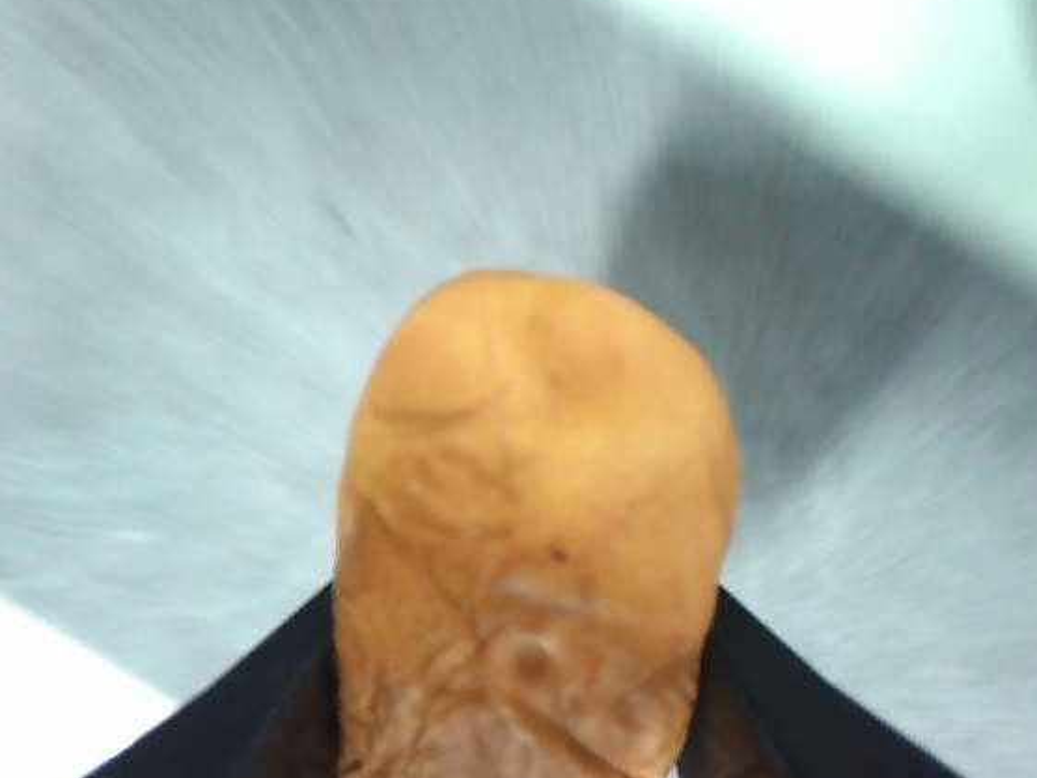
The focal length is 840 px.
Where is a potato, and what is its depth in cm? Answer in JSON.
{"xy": [541, 478], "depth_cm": 8.4}
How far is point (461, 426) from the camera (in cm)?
8.6
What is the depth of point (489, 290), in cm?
9.5
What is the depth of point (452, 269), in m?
0.184
